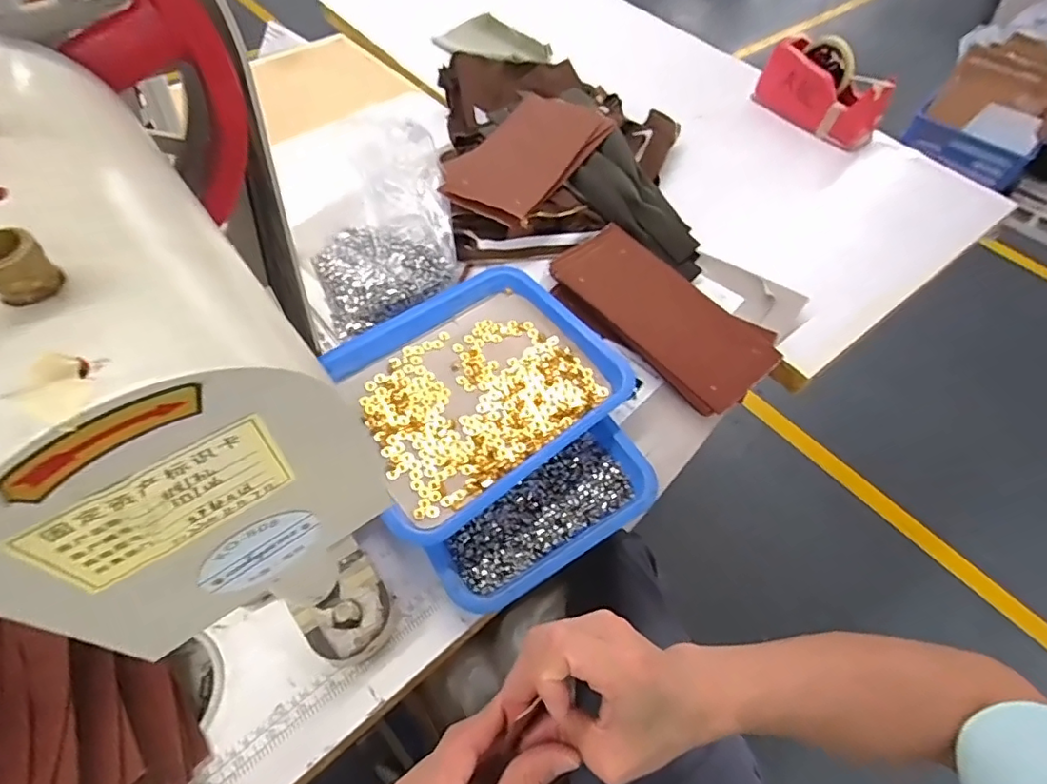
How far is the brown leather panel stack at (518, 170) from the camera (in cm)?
72.3
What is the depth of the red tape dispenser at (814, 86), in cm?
90.1
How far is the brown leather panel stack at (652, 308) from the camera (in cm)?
64.9
